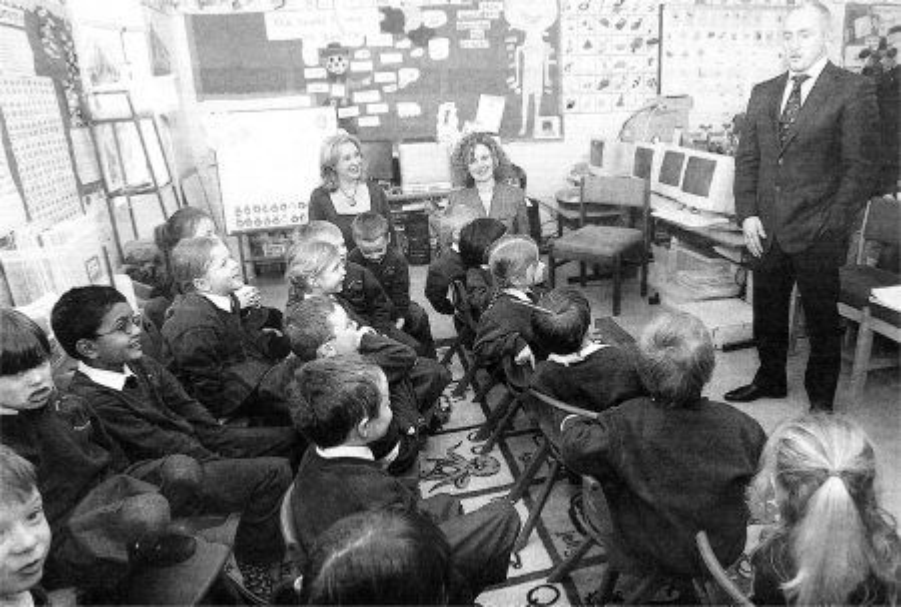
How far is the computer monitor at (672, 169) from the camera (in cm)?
419.5
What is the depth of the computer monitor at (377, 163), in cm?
516.4
